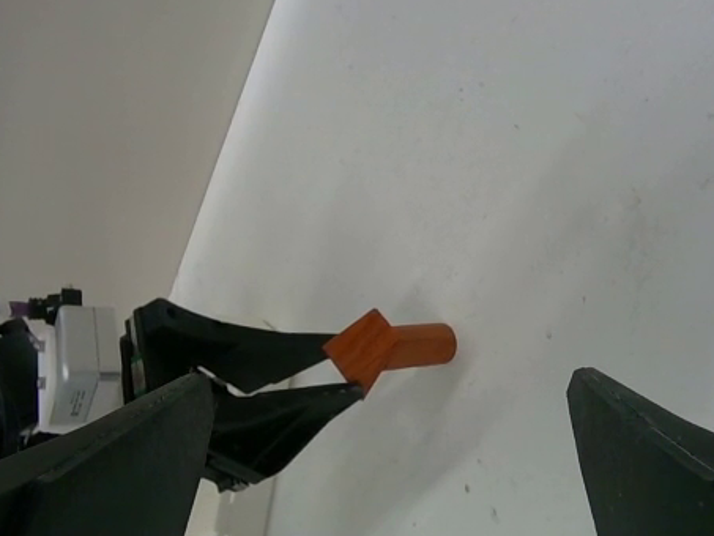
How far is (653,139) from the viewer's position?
0.309 meters

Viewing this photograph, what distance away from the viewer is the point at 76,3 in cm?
56.0

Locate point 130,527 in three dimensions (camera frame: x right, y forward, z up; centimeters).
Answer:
(-3.9, 10.7, -4.5)

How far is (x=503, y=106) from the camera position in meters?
0.391

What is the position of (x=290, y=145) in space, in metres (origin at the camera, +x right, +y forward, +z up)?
(-0.061, 0.606, 0.115)

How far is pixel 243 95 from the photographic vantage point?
2.247 ft

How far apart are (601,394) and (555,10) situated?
0.304 metres

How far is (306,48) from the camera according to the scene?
58.2 cm

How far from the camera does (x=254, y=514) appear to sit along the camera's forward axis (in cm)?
63.6

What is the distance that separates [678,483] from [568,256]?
279 millimetres

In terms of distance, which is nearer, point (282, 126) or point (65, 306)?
point (65, 306)

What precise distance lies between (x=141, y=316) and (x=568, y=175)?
25.3cm

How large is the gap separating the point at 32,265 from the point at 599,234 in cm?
65.6

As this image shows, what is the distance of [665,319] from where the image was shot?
301 millimetres

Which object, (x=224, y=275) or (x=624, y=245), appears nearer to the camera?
(x=624, y=245)

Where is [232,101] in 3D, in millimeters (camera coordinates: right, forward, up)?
(-132, 690, 177)

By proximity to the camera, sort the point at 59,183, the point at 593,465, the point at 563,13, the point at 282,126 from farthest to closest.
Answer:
the point at 59,183
the point at 282,126
the point at 563,13
the point at 593,465

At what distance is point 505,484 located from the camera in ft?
1.263

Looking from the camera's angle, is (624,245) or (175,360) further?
(175,360)

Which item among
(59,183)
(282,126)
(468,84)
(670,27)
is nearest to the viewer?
(670,27)

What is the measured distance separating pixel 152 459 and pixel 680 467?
90 mm

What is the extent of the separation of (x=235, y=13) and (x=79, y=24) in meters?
0.137

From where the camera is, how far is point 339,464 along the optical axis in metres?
0.541
